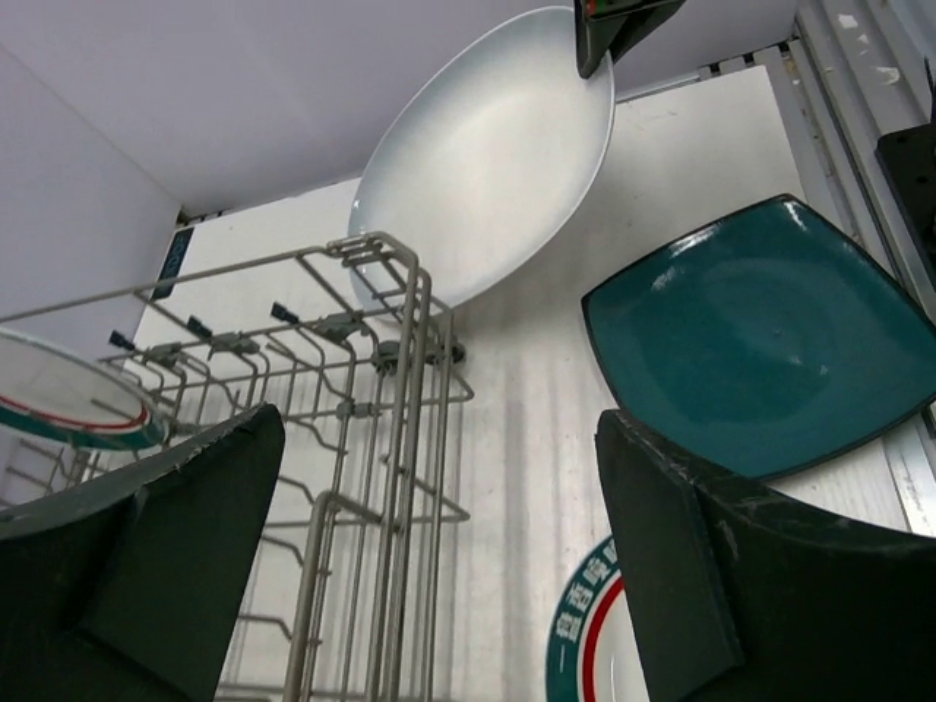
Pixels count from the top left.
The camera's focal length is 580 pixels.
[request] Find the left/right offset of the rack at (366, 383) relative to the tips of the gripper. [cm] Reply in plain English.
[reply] Should be 7.5 centimeters left.
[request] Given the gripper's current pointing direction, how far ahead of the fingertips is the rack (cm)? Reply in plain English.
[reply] 21.7 centimeters forward.
